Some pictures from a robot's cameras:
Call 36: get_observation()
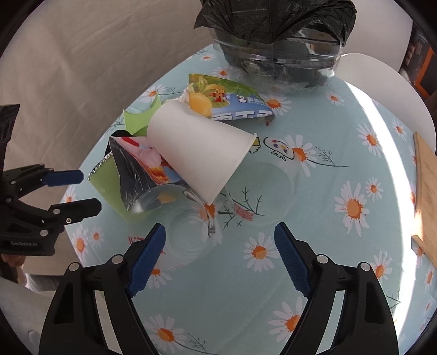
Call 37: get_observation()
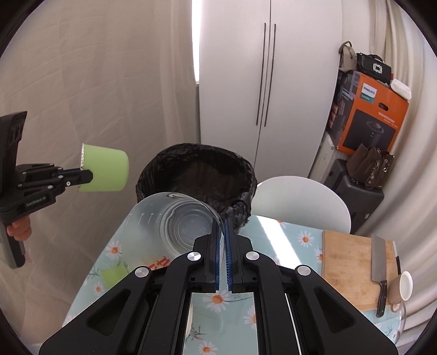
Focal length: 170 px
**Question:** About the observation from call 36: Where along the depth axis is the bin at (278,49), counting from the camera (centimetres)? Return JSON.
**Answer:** {"answer_cm": 15.1}

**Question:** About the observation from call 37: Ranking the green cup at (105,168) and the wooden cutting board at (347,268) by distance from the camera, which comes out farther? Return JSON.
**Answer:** {"answer": "wooden cutting board"}

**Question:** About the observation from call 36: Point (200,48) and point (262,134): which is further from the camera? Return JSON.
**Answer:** {"answer": "point (200,48)"}

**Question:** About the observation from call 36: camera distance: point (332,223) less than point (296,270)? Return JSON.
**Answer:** {"answer": false}

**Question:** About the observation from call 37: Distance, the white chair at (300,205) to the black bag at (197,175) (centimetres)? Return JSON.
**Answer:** {"answer_cm": 34.6}

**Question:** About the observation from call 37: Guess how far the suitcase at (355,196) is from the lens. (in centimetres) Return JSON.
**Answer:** {"answer_cm": 73.6}

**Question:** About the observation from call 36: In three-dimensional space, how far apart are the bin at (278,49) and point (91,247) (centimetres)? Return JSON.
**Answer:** {"answer_cm": 39.3}

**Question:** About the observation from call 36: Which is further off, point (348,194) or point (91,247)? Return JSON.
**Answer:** {"answer": "point (91,247)"}

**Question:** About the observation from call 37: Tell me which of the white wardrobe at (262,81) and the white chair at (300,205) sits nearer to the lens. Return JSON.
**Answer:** {"answer": "white chair"}

